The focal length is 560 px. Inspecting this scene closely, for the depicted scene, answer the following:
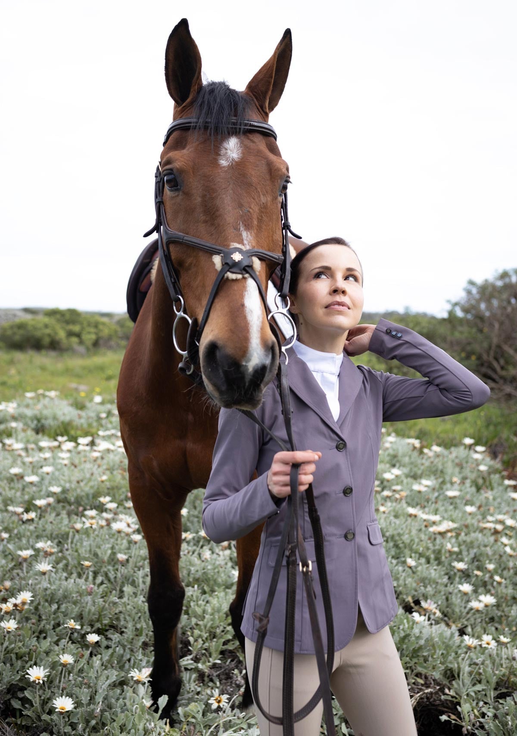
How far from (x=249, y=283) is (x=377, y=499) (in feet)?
12.8

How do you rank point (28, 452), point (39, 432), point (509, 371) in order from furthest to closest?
1. point (509, 371)
2. point (39, 432)
3. point (28, 452)

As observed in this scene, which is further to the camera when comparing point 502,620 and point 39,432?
point 39,432

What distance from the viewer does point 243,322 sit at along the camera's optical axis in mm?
1400

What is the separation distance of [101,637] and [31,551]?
80 cm

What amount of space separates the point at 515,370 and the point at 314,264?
7384 mm

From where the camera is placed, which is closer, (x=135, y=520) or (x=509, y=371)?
(x=135, y=520)

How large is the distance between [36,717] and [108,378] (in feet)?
28.7

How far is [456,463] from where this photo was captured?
19.5ft

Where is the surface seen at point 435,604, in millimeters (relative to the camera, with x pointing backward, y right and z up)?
(-3432, 1088, -1456)

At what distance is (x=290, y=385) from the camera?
1624mm

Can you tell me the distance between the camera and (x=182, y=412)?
2.35m

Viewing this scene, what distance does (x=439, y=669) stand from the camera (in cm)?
275

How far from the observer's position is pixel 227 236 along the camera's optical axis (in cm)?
158

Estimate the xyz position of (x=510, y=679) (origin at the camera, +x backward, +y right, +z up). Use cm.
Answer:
(-275, 124, -154)

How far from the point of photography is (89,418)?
722cm

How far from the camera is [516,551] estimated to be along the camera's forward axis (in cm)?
403

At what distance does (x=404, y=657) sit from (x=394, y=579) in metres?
0.88

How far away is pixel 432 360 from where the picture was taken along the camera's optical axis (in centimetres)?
184

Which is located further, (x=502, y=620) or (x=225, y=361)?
(x=502, y=620)

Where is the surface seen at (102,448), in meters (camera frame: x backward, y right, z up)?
(-5.52, -1.54, -0.80)

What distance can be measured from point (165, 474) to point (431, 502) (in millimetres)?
3202

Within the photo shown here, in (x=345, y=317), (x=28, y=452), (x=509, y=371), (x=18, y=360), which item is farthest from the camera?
(x=18, y=360)
